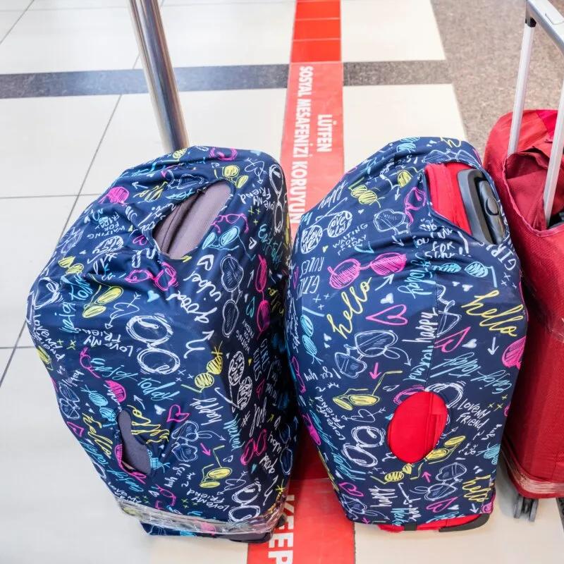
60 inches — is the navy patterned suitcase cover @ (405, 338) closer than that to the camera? No.
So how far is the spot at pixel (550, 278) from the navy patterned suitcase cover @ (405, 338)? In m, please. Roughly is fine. 0.27 metres.
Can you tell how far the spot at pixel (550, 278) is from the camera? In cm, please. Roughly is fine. 189 centimetres.
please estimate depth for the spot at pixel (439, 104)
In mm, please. 3455 millimetres.
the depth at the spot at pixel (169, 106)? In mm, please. 2392 millimetres.
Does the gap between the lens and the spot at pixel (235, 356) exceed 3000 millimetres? No.
